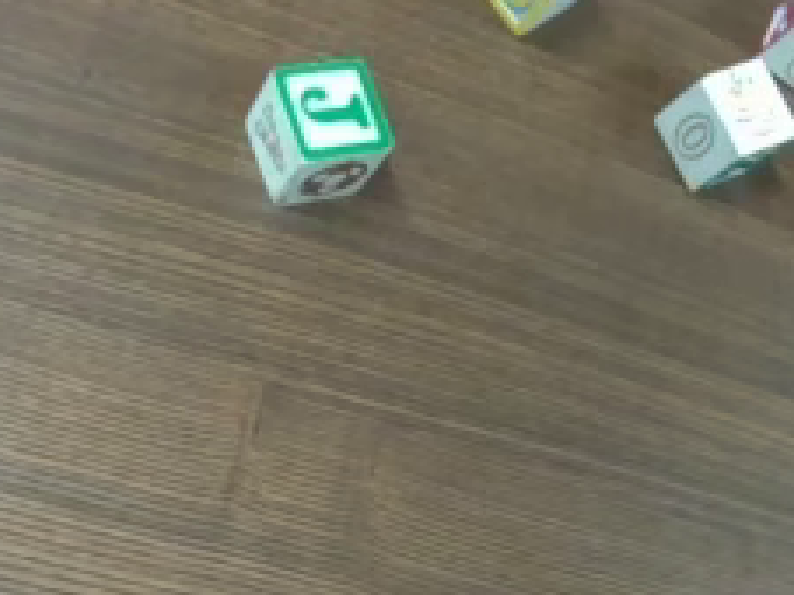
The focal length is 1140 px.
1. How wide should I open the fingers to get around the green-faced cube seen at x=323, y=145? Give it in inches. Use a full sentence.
A grasp on the green-faced cube seen at x=323, y=145 requires a jaw opening of about 1.6 in.
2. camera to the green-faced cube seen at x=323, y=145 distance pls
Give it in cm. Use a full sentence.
Looking through the camera, the green-faced cube seen at x=323, y=145 is about 31.7 cm away.
